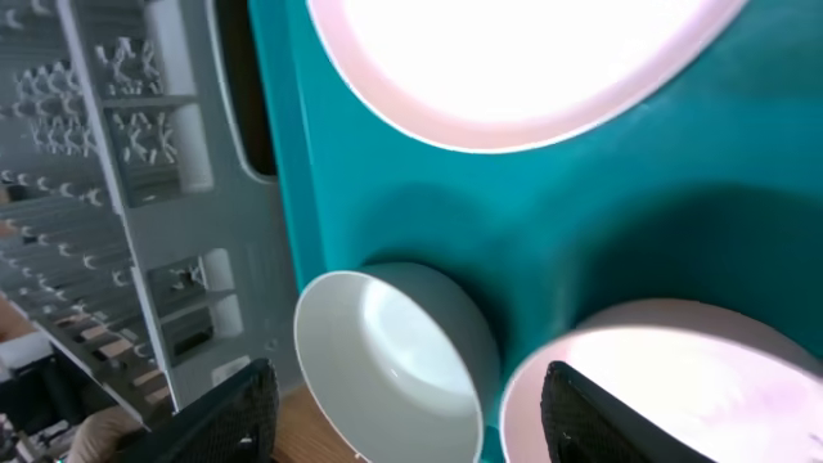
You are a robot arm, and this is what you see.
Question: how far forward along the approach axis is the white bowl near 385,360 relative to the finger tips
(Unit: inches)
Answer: 5.3

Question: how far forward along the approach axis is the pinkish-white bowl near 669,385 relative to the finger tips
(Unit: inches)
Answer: 2.2

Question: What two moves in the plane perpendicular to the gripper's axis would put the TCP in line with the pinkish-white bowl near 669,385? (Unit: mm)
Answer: 105 to the right, 55 down

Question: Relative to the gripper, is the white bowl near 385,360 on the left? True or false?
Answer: true

